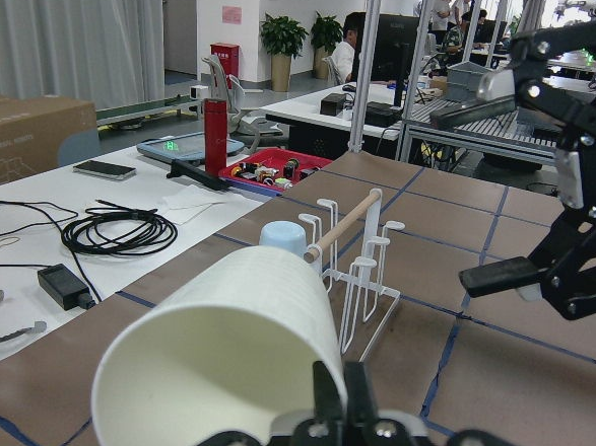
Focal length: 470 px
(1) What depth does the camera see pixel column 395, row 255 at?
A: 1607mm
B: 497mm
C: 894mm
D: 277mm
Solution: C
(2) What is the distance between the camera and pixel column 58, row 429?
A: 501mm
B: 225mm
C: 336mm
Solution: A
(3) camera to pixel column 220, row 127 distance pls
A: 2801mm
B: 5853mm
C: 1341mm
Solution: C
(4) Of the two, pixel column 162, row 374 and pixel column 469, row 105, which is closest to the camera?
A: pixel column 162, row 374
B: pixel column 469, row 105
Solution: A
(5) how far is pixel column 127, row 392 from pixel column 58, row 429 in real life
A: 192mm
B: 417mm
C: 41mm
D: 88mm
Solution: B
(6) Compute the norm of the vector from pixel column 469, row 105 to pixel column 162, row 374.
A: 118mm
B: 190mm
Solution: B
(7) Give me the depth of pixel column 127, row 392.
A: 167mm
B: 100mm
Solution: A
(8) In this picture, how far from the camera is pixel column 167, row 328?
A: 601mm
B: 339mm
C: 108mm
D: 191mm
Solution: D
